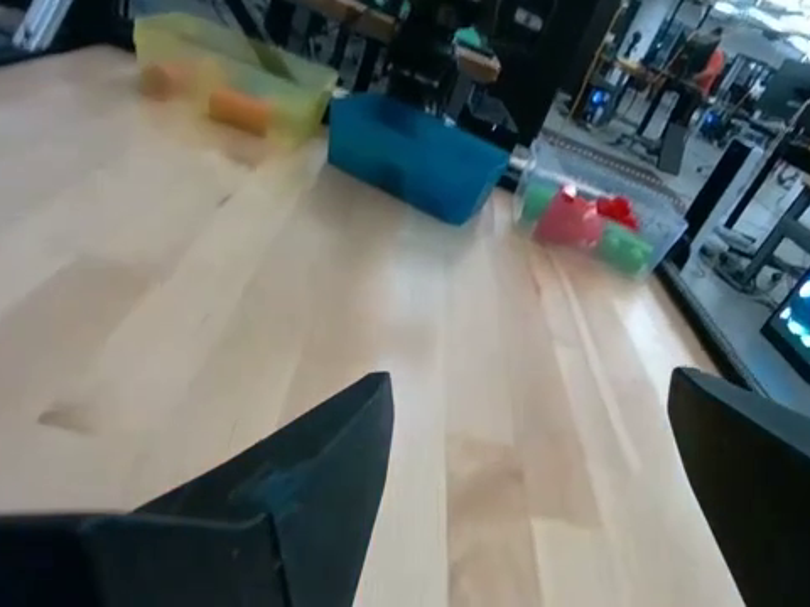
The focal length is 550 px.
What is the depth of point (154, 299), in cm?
32.1
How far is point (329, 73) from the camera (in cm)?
65.7
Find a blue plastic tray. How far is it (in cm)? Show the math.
Location: (395, 149)
Edge pixels: (331, 115), (488, 193)
Apparent size = √((488 - 331)² + (193 - 115)²) = 175 px
Real size ≈ 18.2 cm
Depth = focal length · real size / apparent size = 550 · 18.2 / 175 = 57.2 cm
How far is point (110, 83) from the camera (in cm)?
55.2
